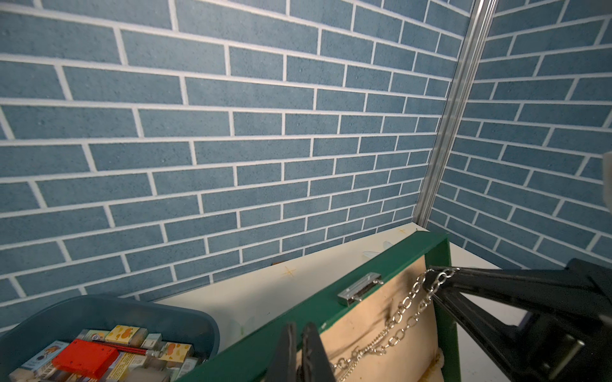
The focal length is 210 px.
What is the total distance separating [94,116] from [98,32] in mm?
83

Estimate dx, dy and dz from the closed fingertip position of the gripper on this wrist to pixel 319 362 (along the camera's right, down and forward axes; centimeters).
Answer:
(0.6, -0.3, -2.7)

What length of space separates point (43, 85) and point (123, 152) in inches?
3.38

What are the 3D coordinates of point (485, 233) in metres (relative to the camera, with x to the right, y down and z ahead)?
(0.481, 0.068, 0.552)

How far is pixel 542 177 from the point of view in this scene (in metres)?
0.449

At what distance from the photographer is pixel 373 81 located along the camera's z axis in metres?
0.430

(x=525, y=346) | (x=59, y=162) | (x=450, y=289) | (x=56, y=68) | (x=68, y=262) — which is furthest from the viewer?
(x=68, y=262)

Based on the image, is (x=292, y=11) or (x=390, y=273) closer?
(x=390, y=273)

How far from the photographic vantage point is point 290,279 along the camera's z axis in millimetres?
432

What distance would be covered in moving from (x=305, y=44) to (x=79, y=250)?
0.433 m

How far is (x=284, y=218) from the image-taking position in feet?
1.483

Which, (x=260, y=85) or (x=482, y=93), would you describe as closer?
(x=260, y=85)

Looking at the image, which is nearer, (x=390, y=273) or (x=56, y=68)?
(x=390, y=273)

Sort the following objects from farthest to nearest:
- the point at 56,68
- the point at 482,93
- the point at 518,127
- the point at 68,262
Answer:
the point at 482,93 > the point at 518,127 > the point at 68,262 > the point at 56,68

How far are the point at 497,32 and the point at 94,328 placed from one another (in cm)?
90.7

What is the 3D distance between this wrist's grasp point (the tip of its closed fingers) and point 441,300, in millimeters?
114

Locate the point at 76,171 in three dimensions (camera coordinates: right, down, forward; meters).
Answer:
(-0.272, -0.039, 0.263)

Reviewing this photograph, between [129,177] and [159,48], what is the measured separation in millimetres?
159

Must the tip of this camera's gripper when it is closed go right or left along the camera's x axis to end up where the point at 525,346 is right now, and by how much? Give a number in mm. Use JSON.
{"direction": "right", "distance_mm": 125}

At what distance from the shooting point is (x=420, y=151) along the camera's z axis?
1.928 feet

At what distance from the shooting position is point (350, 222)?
1.827 ft

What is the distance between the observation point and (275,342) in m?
0.100

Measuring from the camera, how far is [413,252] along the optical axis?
0.528 feet

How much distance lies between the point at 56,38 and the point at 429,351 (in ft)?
1.527

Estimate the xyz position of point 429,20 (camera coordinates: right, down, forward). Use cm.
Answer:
(26.6, -35.5, 43.9)

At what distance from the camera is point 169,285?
382mm

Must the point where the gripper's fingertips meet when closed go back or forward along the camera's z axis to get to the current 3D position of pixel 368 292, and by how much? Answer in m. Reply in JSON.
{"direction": "forward", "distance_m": 0.031}
